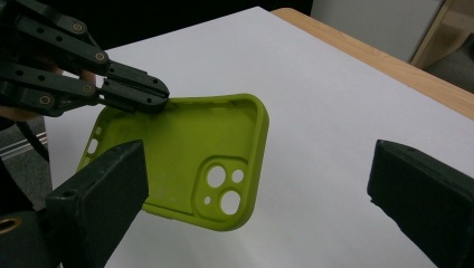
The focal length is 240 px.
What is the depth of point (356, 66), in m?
0.419
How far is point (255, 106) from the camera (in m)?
0.137
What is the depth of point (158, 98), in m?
0.161
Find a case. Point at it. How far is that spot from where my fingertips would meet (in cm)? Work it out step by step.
Where the fingertips would meet: pixel (255, 147), depth ≈ 11.2 cm
Case: pixel (195, 162), depth ≈ 14.8 cm
Ahead = object depth - fingertip depth = 14.8 - 11.2 = 3.6 cm
Right of the fingertips ≈ -3.4 cm
Down from the fingertips ≈ 1.1 cm
Distance = √(ahead² + right² + down²) = √(3.6² + (-3.4)² + 1.1²) = 5.1 cm
